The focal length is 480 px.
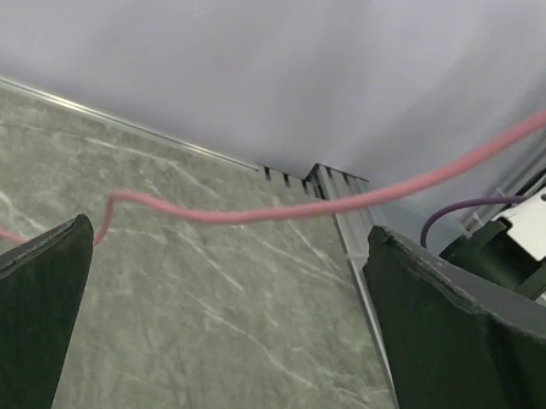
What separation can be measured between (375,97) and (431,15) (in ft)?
0.399

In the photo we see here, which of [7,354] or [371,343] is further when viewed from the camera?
[371,343]

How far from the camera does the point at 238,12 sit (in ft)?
1.781

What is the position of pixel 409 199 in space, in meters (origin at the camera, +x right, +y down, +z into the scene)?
(0.214, -0.009, 0.762)

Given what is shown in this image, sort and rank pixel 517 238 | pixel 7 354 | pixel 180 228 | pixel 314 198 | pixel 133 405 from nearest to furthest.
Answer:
pixel 7 354, pixel 133 405, pixel 517 238, pixel 180 228, pixel 314 198

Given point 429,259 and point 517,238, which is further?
point 517,238

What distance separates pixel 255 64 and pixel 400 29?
0.603 ft

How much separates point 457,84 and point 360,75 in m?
0.140

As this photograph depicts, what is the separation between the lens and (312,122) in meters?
0.657

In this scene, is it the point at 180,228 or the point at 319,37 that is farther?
the point at 319,37

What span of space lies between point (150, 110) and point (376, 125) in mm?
312

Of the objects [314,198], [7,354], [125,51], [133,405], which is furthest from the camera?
[314,198]

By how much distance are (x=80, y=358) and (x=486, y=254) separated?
0.326m

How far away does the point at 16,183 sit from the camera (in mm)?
399

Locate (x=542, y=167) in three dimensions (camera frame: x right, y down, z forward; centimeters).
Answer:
(39.6, -5.5, 71.6)

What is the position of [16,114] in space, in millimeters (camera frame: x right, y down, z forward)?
(-259, -91, 464)

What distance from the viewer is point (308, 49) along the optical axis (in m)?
0.586

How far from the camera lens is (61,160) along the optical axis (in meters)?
0.448

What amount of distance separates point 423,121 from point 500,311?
637mm

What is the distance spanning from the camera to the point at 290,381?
39.3cm

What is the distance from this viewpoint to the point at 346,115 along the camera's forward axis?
2.154ft

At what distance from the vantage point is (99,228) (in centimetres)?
42.0

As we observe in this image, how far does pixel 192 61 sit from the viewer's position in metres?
0.572
